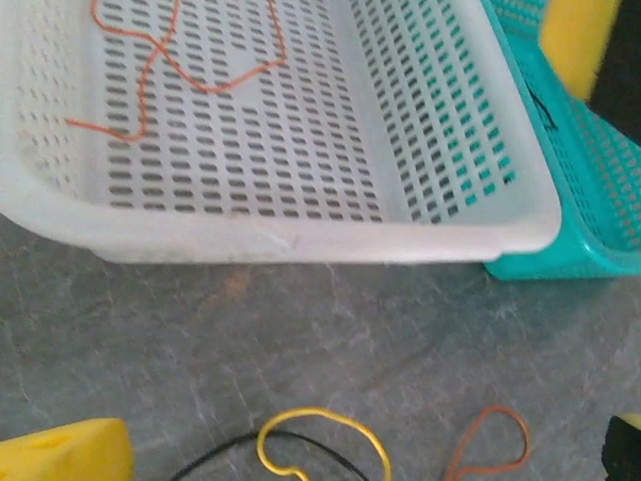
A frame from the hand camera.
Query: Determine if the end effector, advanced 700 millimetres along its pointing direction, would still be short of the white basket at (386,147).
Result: No
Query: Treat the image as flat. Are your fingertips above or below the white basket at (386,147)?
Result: Below
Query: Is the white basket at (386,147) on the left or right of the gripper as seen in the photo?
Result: right
